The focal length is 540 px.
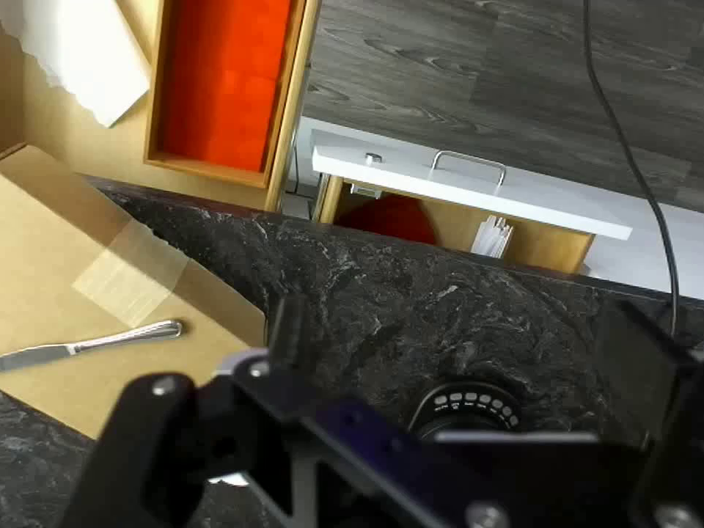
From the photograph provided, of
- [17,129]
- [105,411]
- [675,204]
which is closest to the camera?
[105,411]

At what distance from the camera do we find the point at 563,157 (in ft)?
5.104

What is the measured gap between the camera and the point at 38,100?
67.4 centimetres

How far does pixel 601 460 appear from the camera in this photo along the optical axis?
0.091 meters

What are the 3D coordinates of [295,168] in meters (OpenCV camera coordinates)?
(-0.086, -0.144, 0.813)

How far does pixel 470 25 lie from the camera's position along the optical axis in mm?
1375

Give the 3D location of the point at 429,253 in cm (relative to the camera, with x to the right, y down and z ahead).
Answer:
(9.6, -1.3, 66.5)

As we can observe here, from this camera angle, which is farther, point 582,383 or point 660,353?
point 582,383

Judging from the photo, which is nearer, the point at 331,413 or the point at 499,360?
the point at 331,413

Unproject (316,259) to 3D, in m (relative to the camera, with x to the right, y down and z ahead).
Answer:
(-0.043, -0.006, 0.643)

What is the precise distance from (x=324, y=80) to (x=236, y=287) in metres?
0.908

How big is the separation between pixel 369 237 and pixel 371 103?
2.863ft

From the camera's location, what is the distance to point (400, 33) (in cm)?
136.7

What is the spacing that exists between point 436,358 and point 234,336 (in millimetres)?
284

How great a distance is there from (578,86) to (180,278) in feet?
4.273

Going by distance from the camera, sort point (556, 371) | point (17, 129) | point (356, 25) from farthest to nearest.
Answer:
point (356, 25), point (556, 371), point (17, 129)

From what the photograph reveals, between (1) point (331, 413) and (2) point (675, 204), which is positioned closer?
(1) point (331, 413)

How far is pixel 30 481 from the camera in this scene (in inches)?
29.28

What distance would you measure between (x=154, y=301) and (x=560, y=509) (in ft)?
1.727

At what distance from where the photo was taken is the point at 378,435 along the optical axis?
8.8cm

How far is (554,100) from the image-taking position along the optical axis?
148.1cm

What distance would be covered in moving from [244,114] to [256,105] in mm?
20

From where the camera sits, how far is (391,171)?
66.7 centimetres
